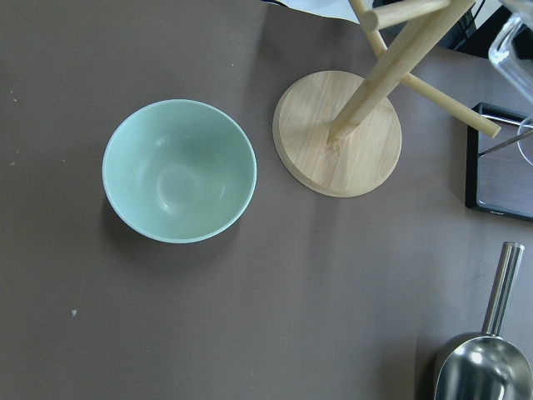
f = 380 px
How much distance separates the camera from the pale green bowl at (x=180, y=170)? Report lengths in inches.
15.3
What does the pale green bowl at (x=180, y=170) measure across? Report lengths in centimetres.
13.2
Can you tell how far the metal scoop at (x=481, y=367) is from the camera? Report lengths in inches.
14.9
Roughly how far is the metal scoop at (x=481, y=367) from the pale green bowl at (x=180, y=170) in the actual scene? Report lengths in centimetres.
35.8
